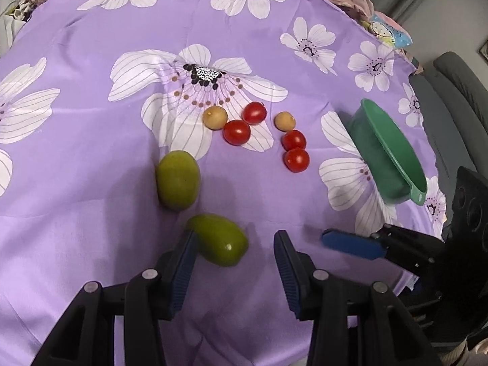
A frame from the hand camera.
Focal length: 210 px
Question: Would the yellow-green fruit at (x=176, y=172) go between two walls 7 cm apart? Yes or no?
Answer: Yes

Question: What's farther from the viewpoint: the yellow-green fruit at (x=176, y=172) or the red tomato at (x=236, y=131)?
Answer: The red tomato

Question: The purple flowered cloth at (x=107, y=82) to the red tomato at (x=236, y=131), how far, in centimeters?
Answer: ~15.9 cm

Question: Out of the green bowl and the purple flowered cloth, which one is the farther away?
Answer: The green bowl

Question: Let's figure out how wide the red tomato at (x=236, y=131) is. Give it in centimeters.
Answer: ~2.9 cm

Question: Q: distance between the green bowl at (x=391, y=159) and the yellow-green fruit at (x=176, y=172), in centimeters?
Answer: ~26.6 cm

